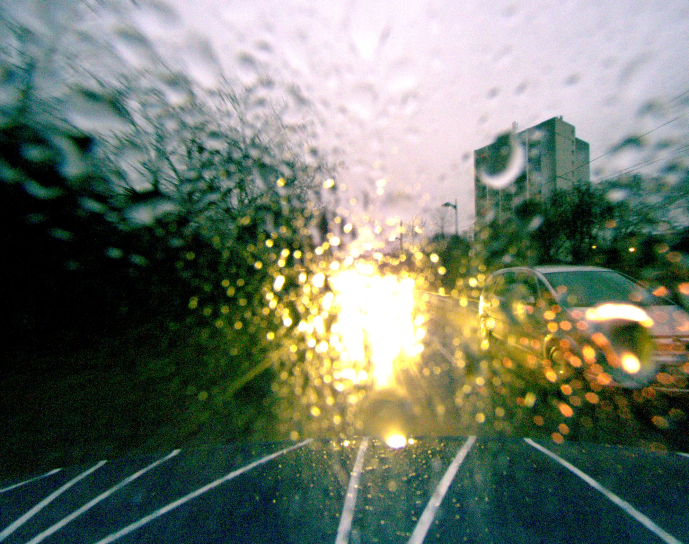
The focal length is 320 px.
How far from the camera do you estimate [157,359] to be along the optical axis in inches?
246

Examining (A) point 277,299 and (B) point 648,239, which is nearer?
(A) point 277,299

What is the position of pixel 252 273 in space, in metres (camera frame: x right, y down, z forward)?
(-6.36, 0.10, 22.53)

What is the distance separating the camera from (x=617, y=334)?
156 inches

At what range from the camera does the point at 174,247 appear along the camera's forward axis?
12.7 m

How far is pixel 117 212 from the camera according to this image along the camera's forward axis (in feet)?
32.5

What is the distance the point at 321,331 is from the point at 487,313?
197 inches

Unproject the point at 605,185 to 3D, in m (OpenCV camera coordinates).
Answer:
(27.56, -9.10, 31.52)

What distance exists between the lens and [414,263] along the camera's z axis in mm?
34915

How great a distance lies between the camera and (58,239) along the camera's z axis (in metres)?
7.13

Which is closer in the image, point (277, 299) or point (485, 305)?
point (485, 305)

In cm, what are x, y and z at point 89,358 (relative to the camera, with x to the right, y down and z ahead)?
(-436, 150, 573)

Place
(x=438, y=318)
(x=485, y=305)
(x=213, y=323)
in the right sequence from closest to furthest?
(x=485, y=305) → (x=213, y=323) → (x=438, y=318)

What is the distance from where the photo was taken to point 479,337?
677cm

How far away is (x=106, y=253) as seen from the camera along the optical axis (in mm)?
8271

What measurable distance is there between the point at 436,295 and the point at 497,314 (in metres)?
17.7

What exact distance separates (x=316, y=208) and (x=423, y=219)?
1427 centimetres

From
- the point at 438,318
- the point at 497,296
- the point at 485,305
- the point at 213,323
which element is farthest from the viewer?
the point at 438,318

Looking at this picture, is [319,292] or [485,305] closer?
[485,305]

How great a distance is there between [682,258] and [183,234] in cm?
4178

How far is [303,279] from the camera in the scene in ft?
109

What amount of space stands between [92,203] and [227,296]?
245 inches

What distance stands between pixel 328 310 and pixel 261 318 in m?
3.75
